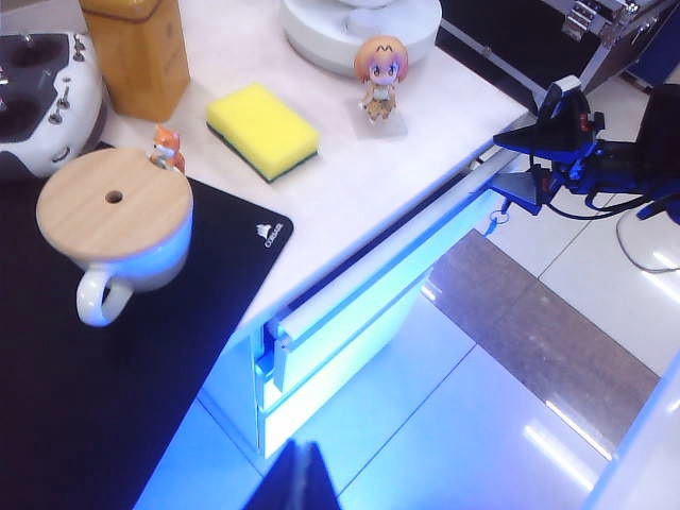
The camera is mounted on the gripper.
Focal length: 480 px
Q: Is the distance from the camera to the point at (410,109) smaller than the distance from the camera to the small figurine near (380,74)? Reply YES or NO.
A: NO
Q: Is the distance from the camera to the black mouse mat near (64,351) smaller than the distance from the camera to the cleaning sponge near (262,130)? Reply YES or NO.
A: YES
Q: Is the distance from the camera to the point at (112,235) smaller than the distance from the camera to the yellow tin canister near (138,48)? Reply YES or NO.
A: YES
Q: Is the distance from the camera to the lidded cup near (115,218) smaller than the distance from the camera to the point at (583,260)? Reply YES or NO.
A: YES
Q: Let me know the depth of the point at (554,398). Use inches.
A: Its depth is about 48.0 inches.
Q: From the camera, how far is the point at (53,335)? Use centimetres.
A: Its depth is about 37.1 centimetres.
